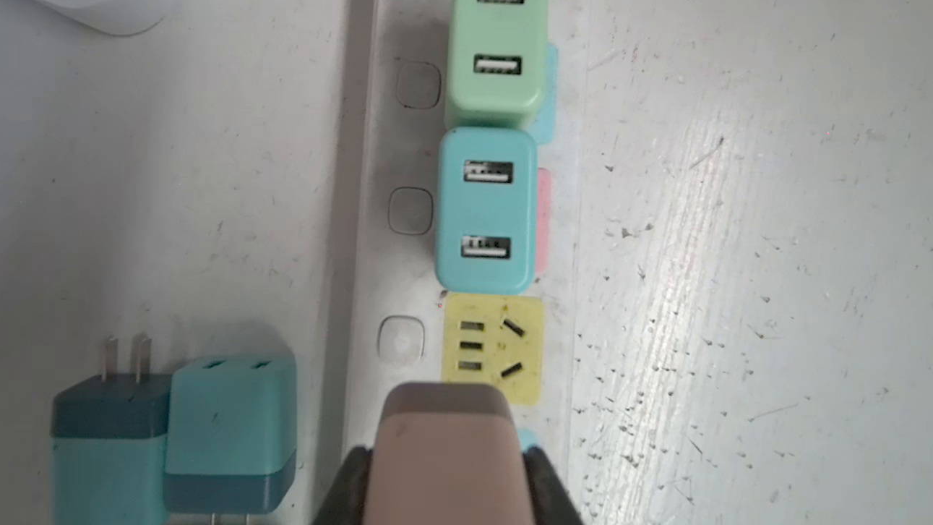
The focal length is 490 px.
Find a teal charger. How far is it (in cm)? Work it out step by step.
Pixel: (486, 211)
Endpoints: (436, 210), (536, 211)
Apparent size = sqrt((536 - 436)**2 + (211 - 210)**2) = 100 px
Actual size ~ 2.6 cm
Depth = focal length * actual size / apparent size = 490 * 2.6 / 100 = 12.7 cm
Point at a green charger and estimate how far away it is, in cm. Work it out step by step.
Pixel: (499, 41)
Endpoints: (449, 40), (549, 42)
Apparent size = sqrt((549 - 449)**2 + (42 - 40)**2) = 100 px
Actual size ~ 2.6 cm
Depth = focal length * actual size / apparent size = 490 * 2.6 / 100 = 12.7 cm
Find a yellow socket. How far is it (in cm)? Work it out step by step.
Pixel: (493, 351)
Endpoints: (445, 348), (543, 352)
Apparent size = sqrt((543 - 445)**2 + (352 - 348)**2) = 98 px
Actual size ~ 3.4 cm
Depth = focal length * actual size / apparent size = 490 * 3.4 / 98 = 17.0 cm
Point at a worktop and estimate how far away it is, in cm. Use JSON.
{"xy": [806, 143], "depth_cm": 20.0}
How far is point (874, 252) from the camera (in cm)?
19.8
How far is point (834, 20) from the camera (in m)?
0.203
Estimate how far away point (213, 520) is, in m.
0.194
